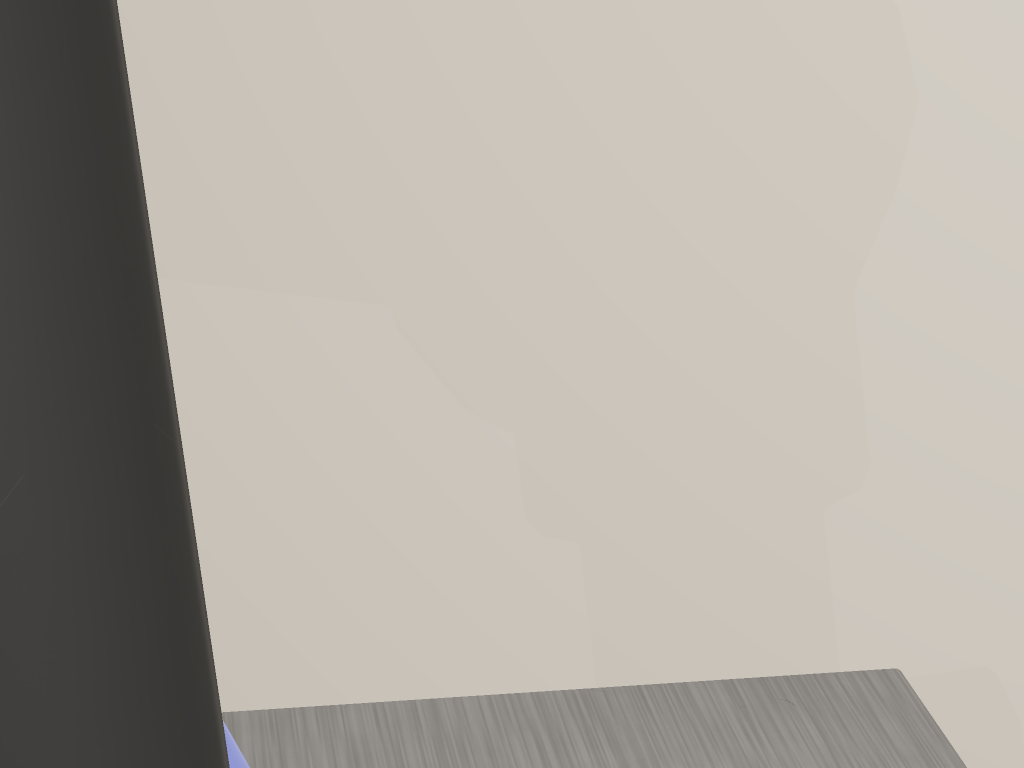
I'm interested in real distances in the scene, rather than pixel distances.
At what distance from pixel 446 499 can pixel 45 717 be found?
2343 millimetres

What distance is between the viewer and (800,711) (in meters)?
0.933

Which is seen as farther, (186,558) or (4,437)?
(186,558)

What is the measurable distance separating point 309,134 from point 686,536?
0.531 meters

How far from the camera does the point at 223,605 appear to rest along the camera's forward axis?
2916mm

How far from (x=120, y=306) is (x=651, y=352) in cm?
224.3

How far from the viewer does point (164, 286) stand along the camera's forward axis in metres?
2.833

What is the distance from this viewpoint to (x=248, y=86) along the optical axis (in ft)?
9.005

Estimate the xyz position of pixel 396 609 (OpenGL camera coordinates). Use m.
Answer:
(-0.116, -0.227, -2.857)

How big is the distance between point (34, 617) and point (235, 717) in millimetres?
481

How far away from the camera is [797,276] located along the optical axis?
8.636 feet

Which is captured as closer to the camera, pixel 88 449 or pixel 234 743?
pixel 88 449

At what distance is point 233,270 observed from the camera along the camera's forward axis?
280.5cm

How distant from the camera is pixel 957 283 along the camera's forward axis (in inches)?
101.91

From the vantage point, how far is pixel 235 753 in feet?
1.964

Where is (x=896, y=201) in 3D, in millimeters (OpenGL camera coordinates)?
(349, 166, -2584)

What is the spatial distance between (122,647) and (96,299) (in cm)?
5.8

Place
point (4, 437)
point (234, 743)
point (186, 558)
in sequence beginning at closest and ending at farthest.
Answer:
1. point (4, 437)
2. point (186, 558)
3. point (234, 743)

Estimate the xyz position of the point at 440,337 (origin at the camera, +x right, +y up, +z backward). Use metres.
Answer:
(-0.069, 0.045, -2.758)

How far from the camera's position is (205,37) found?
2.744 metres

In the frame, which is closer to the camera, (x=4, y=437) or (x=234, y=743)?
(x=4, y=437)

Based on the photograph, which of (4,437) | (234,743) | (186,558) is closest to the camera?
(4,437)

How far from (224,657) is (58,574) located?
2.497 metres
